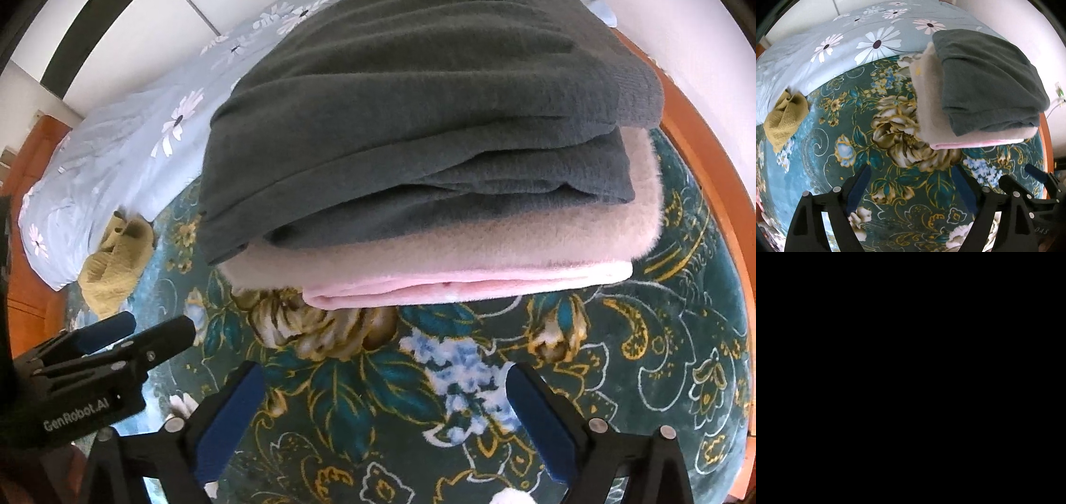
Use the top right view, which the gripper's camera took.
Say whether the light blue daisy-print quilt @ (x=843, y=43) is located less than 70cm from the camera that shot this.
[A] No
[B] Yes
B
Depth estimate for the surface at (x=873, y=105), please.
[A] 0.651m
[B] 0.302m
B
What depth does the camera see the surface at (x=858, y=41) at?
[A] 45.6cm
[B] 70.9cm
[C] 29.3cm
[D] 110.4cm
C
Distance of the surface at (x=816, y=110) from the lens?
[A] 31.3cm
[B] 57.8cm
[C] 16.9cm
A
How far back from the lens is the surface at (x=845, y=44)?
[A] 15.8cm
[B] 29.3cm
B
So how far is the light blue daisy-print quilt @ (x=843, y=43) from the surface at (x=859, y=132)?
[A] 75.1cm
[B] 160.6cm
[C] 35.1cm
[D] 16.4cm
C
